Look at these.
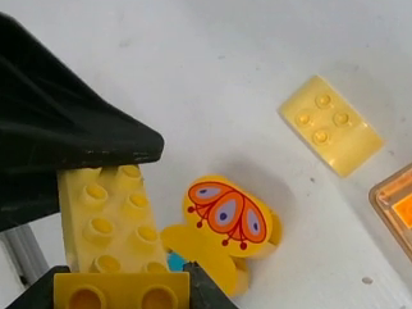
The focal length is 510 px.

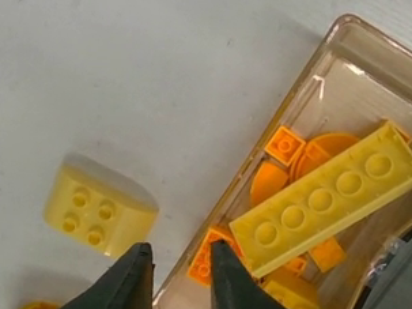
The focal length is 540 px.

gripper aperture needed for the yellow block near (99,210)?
The width across the yellow block near (99,210) works out to 3.5 centimetres.
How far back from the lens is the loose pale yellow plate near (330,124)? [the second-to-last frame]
Measured from the camera, the loose pale yellow plate near (330,124) is 30.3 centimetres away.
